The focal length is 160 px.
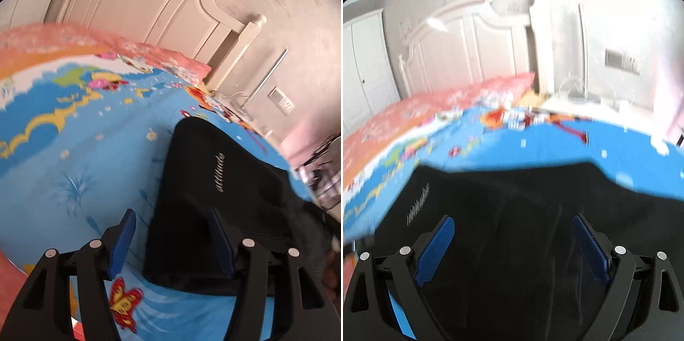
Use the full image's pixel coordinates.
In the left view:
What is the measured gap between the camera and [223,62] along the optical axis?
67.7cm

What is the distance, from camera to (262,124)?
85.7cm

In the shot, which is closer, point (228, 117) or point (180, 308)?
point (180, 308)

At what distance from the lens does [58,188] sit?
127 millimetres

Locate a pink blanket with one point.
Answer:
(42, 37)

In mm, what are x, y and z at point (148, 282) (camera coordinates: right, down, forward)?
(-19, 95, 113)

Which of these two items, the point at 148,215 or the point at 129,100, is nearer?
the point at 148,215

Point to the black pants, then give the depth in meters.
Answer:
(213, 189), 0.181 meters

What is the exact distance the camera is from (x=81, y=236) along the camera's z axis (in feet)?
0.37

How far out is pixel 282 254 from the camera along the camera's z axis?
0.207 feet

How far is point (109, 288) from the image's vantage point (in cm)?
9.6

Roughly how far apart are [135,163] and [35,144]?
13.1 centimetres

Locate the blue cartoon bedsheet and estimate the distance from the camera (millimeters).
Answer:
[68, 162], 150 millimeters

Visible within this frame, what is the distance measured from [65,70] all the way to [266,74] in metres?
0.87

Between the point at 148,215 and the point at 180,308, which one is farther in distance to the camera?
the point at 148,215

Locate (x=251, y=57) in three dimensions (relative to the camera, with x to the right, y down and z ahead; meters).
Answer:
(0.440, -0.625, 0.649)

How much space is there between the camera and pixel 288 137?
32.74 inches

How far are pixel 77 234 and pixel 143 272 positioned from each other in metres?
0.06

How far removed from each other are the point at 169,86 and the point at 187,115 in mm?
162

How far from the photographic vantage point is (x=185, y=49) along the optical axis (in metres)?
0.71
